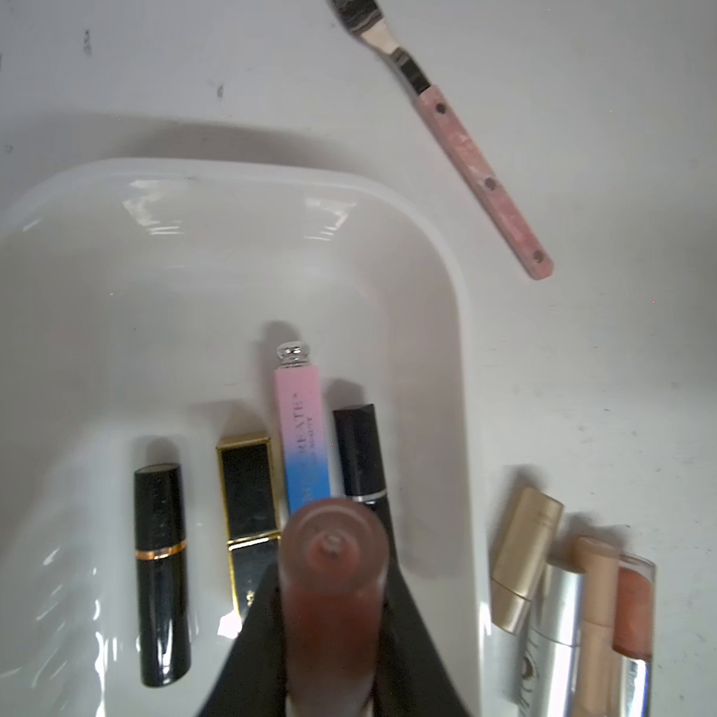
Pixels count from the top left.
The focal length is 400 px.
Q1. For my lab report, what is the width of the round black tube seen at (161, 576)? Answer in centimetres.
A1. 1.9 cm

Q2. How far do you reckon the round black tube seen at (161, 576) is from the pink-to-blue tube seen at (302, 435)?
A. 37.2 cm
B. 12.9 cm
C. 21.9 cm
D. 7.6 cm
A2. D

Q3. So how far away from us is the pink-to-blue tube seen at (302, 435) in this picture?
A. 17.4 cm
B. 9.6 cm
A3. A

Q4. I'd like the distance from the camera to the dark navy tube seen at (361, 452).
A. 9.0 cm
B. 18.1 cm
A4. B

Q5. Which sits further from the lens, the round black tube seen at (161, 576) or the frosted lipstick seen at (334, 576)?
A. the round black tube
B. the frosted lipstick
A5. A

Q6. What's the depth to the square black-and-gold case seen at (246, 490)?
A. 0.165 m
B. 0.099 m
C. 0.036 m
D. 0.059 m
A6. A

